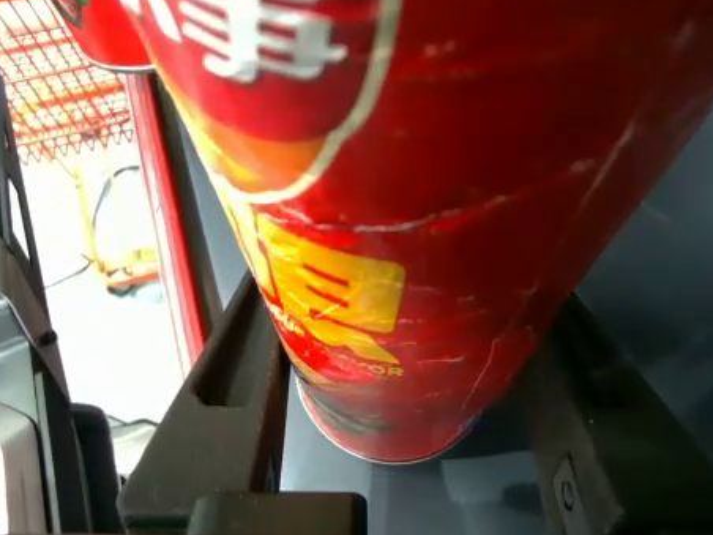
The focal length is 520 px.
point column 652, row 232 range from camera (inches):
8.5
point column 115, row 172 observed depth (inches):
51.4
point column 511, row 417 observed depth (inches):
7.1
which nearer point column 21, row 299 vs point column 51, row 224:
point column 21, row 299
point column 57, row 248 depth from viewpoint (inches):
48.8
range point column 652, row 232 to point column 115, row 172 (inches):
52.4
